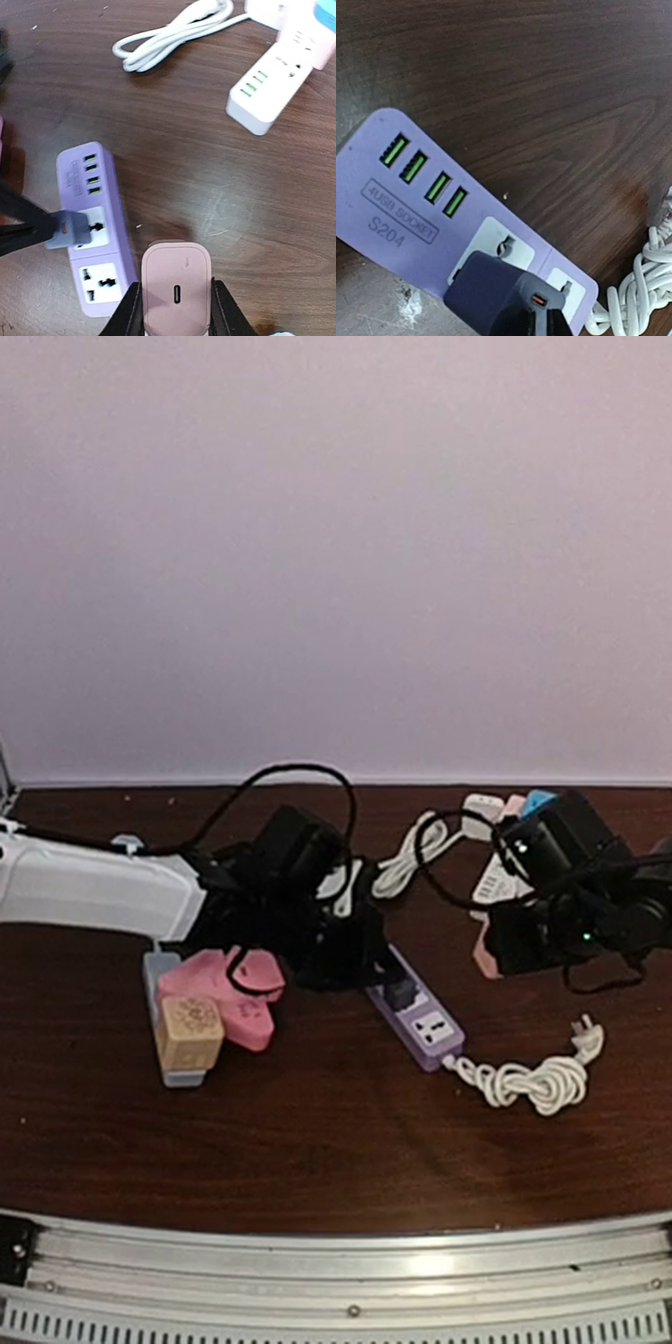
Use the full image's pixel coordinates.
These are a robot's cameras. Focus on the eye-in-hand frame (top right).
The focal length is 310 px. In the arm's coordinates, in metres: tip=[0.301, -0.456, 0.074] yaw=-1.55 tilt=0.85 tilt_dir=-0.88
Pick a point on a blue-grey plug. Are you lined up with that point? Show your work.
Blue-grey plug: at (497, 295)
Going straight down, the gripper lands at: (450, 272)
Error right in the picture ≈ -0.010 m (measured parallel to the ground, though from here the point appears right of the landing spot)
Error up in the picture ≈ 0.009 m (measured parallel to the ground, though from here the point appears below the landing spot)
Picture right, in the arm's axes = (cos(yaw), sin(yaw)) = (cos(-1.55), sin(-1.55)) = (0.021, -1.000)
Picture up, in the arm's axes = (-sin(yaw), cos(yaw)) = (1.000, 0.021)
Move = error right × picture right + error up × picture up = -0.010 × (0.021, -1.000) + 0.009 × (1.000, 0.021) = (0.009, 0.010) m
New position = tip + move = (0.301, -0.456) + (0.009, 0.010) = (0.310, -0.446) m
Distance to move = √(0.009² + 0.010²) = 0.013 m
Lined up (within 0.02 m)? 0.013 < 0.02, so yes
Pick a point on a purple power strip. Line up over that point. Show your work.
Purple power strip: at (410, 198)
Going straight down, the gripper lands at: (450, 272)
Error right in the picture ≈ -0.030 m
Error up in the picture ≈ 0.040 m
Picture right, in the arm's axes = (cos(yaw), sin(yaw)) = (cos(-1.55), sin(-1.55)) = (0.021, -1.000)
Picture up, in the arm's axes = (-sin(yaw), cos(yaw)) = (1.000, 0.021)
Move = error right × picture right + error up × picture up = -0.030 × (0.021, -1.000) + 0.040 × (1.000, 0.021) = (0.039, 0.031) m
New position = tip + move = (0.301, -0.456) + (0.039, 0.031) = (0.340, -0.425) m
Distance to move = √(0.039² + 0.031²) = 0.050 m
Lined up before the move (within 0.02 m)? 0.050 ≥ 0.02, so no
